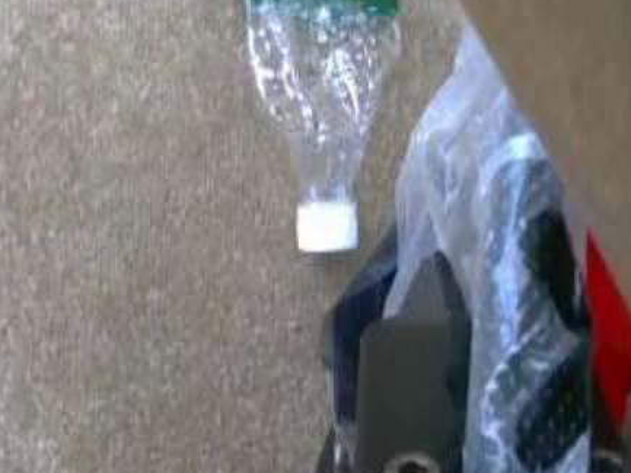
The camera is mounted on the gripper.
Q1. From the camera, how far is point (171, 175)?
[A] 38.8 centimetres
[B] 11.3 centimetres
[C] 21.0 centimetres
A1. A

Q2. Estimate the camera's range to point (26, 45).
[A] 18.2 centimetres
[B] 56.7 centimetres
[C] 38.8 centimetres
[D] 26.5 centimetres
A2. C

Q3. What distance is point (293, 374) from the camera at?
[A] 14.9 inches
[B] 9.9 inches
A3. A

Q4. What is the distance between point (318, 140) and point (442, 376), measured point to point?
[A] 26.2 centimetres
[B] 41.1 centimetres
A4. A

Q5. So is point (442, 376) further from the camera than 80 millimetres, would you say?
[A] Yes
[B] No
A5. A

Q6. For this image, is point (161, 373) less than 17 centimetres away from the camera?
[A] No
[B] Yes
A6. A

